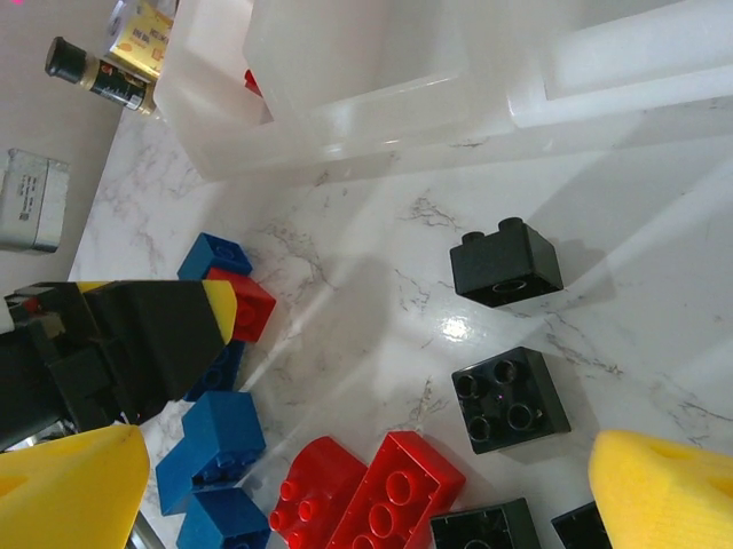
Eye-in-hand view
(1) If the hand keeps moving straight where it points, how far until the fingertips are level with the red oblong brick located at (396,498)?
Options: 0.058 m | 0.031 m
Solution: 0.058 m
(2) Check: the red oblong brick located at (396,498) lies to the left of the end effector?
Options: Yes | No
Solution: No
